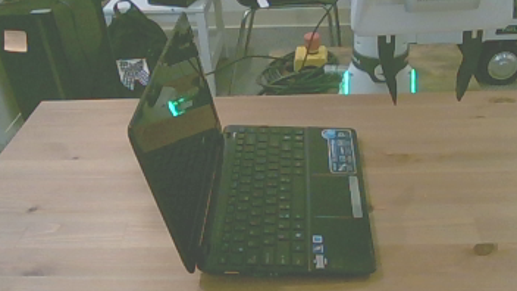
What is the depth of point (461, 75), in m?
0.736
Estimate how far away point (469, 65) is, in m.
0.730
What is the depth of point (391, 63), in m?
0.729
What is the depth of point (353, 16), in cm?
69.3
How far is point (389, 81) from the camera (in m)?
0.740
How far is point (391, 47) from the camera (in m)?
0.719
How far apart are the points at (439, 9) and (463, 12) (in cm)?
2.9
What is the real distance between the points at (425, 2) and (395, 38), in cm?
5.7
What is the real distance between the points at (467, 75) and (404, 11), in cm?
12.5
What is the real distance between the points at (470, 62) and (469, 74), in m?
0.016
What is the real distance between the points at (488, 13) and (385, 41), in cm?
12.7
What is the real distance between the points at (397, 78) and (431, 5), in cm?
10.2
